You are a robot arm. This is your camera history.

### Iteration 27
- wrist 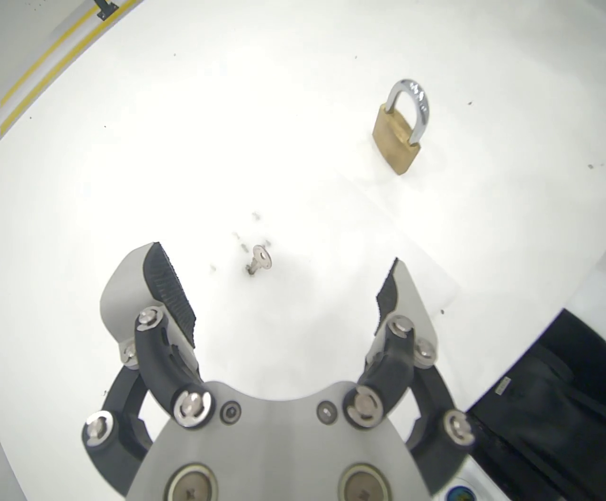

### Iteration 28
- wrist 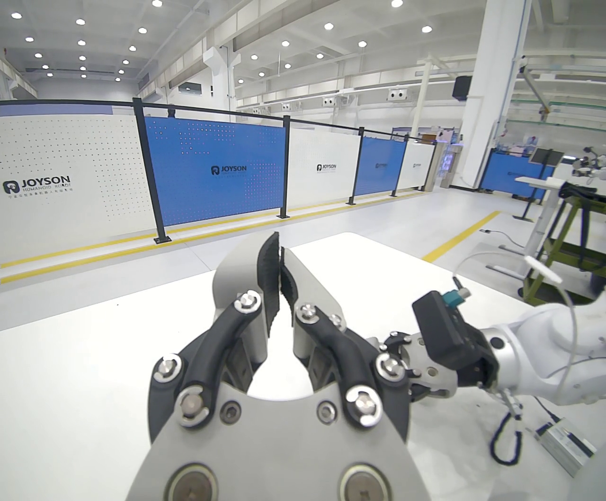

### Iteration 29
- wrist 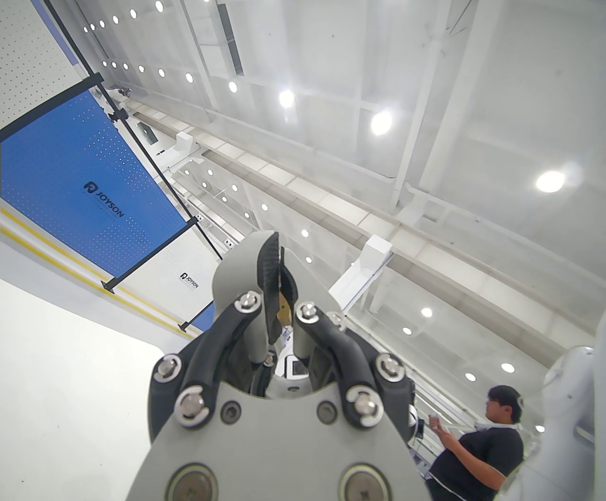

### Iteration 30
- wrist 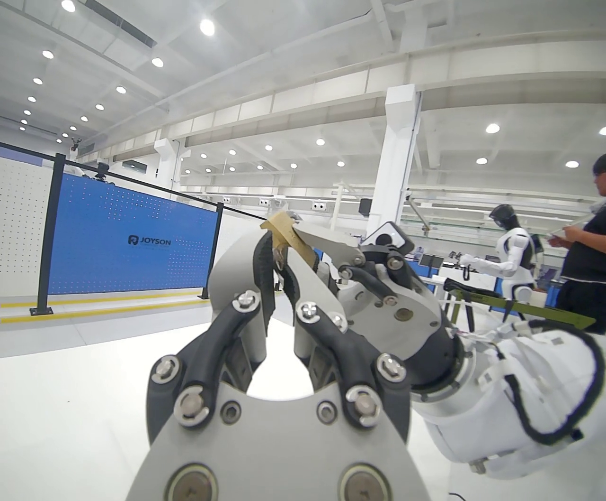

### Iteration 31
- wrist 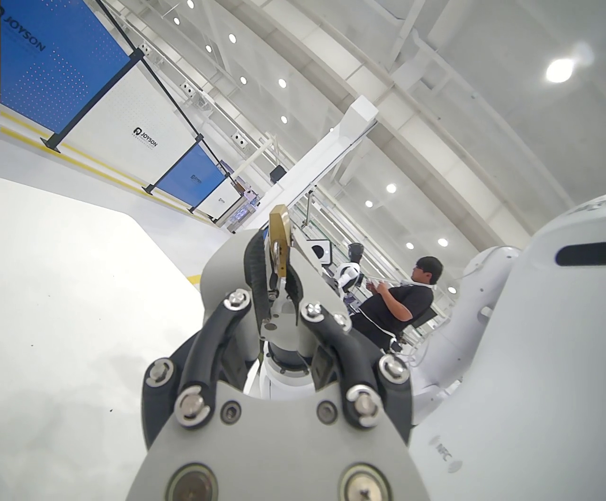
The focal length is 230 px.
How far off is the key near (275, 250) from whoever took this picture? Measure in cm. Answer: 14.6
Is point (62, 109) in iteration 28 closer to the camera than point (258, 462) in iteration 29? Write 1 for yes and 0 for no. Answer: 0
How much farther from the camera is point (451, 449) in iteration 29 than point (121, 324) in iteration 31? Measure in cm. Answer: 69.6
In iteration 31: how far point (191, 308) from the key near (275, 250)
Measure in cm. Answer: 49.0
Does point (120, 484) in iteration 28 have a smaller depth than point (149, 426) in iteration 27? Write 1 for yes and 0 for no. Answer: 0
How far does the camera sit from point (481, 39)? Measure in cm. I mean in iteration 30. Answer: 271.3
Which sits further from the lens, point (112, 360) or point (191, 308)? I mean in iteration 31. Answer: point (191, 308)
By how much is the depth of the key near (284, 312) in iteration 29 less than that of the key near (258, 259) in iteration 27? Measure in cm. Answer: 4.9
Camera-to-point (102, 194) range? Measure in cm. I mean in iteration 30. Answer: 168.2
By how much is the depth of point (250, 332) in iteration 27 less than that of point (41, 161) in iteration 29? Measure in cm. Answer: 106.1
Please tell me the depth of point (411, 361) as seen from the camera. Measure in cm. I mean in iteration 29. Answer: 592.0
